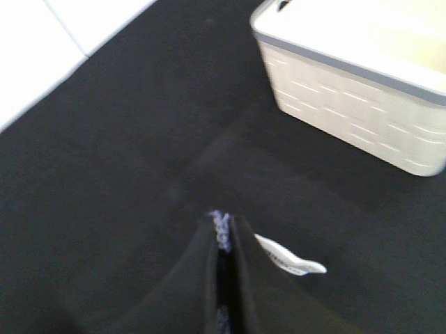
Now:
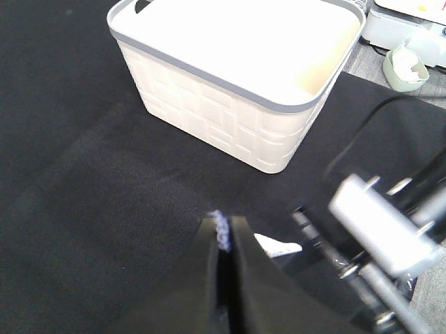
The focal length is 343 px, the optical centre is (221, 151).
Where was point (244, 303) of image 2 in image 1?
on the gripper
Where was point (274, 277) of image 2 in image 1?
on the gripper
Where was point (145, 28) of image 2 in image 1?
[283, 27]
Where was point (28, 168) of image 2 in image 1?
[176, 162]
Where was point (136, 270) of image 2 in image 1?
hidden
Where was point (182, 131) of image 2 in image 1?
[317, 129]
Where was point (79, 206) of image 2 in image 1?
[218, 198]
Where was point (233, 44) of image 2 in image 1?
[376, 37]
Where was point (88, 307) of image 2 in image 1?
hidden
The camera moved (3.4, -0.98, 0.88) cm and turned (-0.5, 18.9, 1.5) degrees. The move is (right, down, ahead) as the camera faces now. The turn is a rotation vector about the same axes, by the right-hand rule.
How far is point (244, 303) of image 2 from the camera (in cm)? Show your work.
In image 1: it moves with the camera, so can't triangulate
Estimated depth ≈ 7.0 cm
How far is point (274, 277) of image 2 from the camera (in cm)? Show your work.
In image 1: it moves with the camera, so can't triangulate
Estimated depth ≈ 8.0 cm
